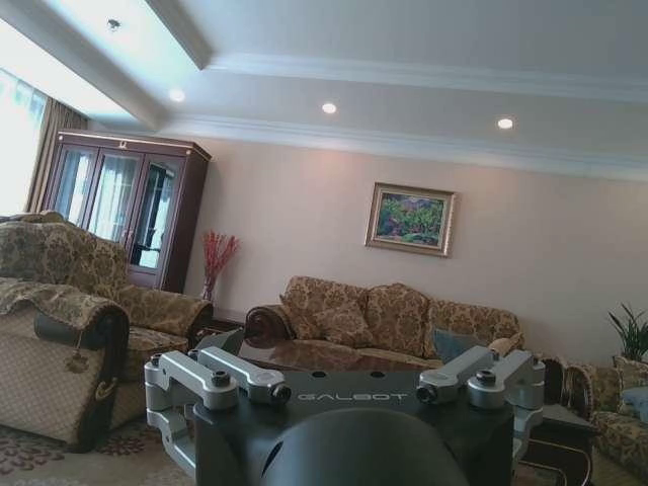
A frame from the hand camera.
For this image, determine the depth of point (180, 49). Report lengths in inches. 120.7 in
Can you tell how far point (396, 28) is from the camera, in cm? 263.9 cm
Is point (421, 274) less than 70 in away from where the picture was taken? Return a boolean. false
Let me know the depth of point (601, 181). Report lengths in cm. 365.6 cm
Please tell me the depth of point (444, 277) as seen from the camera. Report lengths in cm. 376.4 cm
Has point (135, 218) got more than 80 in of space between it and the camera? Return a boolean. true
